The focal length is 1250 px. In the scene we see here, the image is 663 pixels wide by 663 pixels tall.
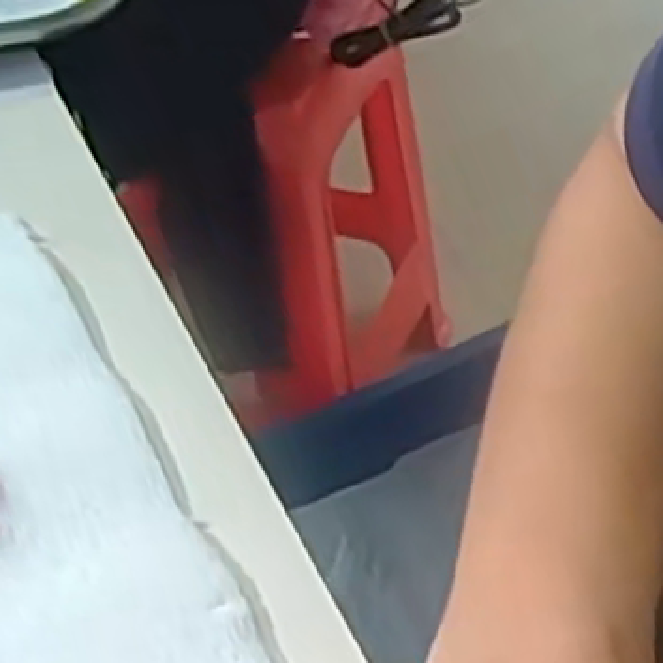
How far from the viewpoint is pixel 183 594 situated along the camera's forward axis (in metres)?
0.326

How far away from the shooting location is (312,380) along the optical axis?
116.5 centimetres

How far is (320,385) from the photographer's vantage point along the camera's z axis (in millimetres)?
1168

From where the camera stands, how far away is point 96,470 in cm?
36.0

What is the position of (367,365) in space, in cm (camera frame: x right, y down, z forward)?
(4.2, 4.0, 143.8)

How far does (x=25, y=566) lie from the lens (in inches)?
13.28

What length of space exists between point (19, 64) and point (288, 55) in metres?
0.637

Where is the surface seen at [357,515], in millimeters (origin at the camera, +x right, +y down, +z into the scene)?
(24, 168, 1134)

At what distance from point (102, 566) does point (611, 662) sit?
15.6 centimetres

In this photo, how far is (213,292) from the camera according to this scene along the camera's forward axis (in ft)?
3.649

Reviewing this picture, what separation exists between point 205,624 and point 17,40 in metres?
0.290

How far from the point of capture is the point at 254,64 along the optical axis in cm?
109.4

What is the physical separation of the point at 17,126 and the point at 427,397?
26.41 inches

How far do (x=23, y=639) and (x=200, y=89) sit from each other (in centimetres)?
76.0

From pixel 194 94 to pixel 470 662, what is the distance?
838 millimetres

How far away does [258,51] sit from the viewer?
3.751 ft

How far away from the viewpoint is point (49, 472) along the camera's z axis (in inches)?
14.15

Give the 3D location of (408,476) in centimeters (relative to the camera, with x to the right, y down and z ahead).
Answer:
(7.2, 13.5, 115.9)
